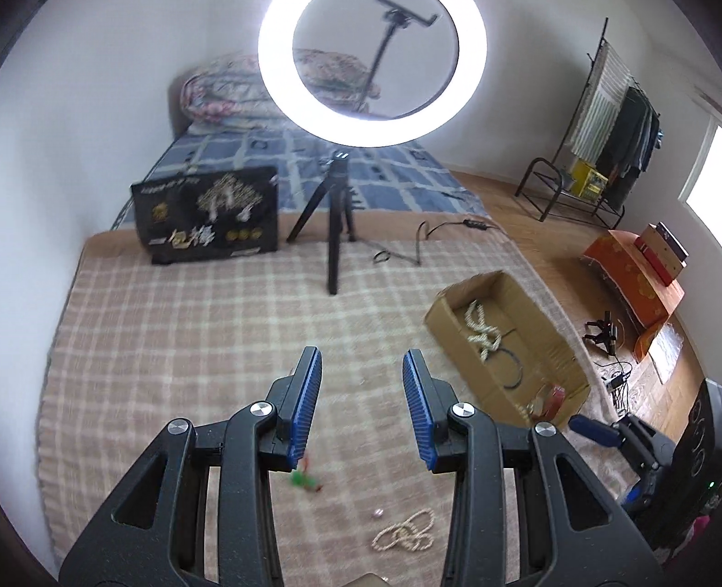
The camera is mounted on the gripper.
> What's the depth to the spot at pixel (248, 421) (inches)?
2.8 inches
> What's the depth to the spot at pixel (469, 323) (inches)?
16.4 inches
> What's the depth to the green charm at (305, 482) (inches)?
9.6 inches
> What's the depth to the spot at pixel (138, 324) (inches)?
12.1 inches
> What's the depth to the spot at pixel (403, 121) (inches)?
11.7 inches
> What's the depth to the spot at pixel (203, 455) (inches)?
2.5 inches
